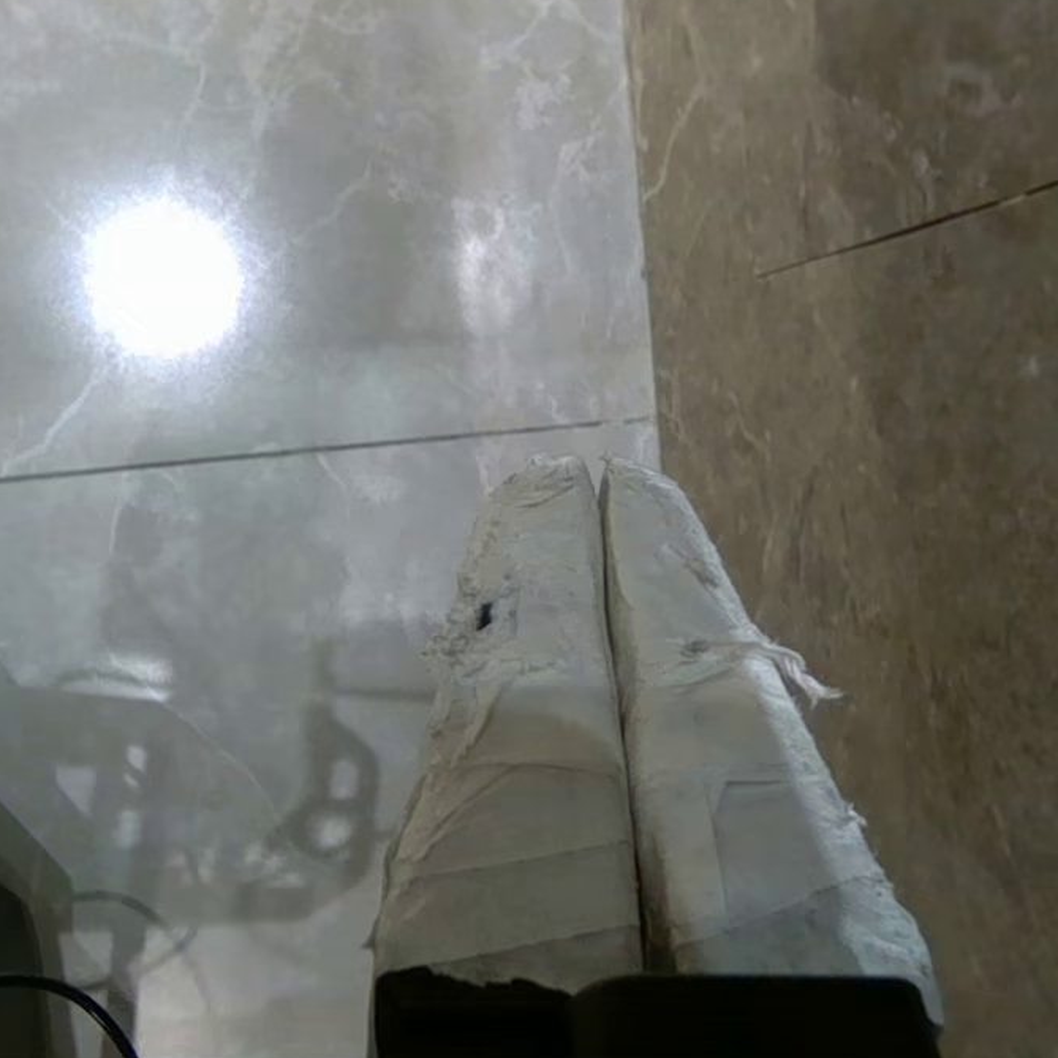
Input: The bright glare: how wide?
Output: About 8.8 centimetres.
